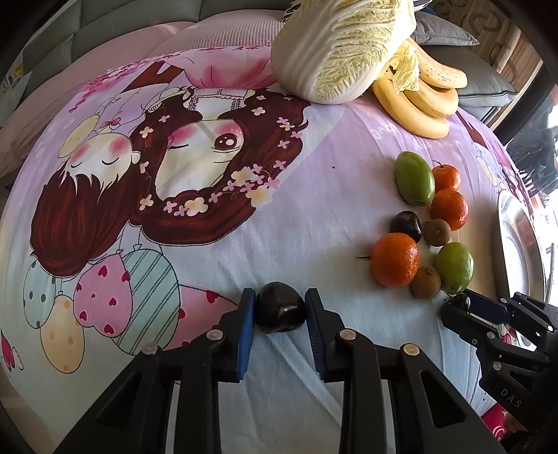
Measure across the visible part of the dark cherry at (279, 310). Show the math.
Actual span ≈ 2.7 cm
Endpoints: (276, 282), (282, 332)
Span in the image = √((282 − 276)² + (332 − 282)²) = 50 px
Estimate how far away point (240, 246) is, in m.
0.135
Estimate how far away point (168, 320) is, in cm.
11.3
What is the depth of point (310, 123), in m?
0.181
